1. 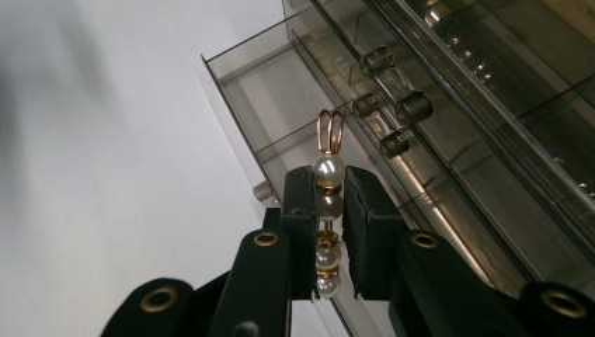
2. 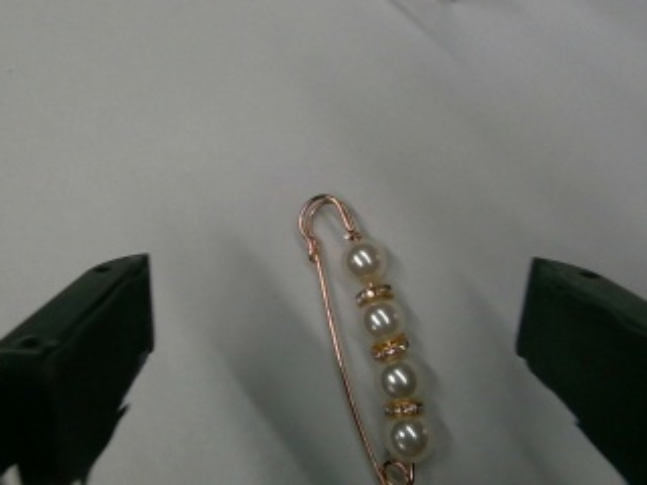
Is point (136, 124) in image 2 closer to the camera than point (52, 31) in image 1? yes
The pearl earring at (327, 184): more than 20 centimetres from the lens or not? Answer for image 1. no
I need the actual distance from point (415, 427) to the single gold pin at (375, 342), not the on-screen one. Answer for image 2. ~2.1 centimetres
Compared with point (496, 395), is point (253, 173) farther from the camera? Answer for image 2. yes
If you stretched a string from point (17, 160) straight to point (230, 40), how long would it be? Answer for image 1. ~18.5 centimetres
